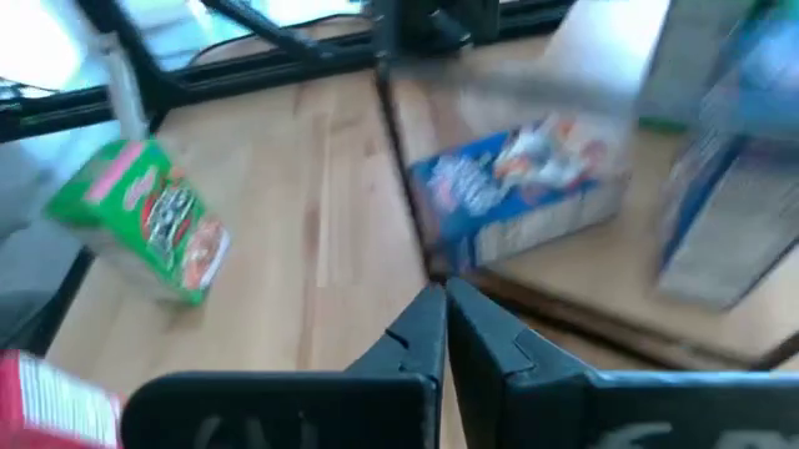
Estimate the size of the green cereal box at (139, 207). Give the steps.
True size ≈ 12.4 cm
Endpoints: (85, 164), (216, 269)
Size in the image = √((216 − 85)² + (269 − 164)²) = 168 px
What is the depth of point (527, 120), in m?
0.35
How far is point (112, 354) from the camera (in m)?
0.32
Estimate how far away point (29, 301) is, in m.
0.37
